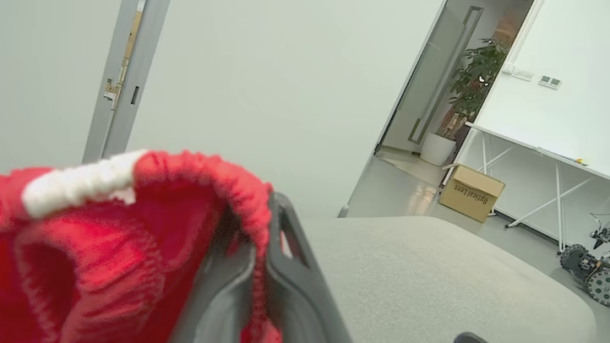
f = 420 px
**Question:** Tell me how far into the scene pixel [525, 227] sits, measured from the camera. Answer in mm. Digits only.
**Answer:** 3840

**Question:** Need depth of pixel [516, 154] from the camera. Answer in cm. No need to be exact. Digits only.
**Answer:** 380

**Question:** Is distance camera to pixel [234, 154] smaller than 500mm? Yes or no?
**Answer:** no

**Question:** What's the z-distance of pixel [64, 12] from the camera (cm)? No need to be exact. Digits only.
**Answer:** 59

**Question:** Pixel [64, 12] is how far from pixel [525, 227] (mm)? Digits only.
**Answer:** 4023

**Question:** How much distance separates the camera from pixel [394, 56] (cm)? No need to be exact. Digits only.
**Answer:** 135

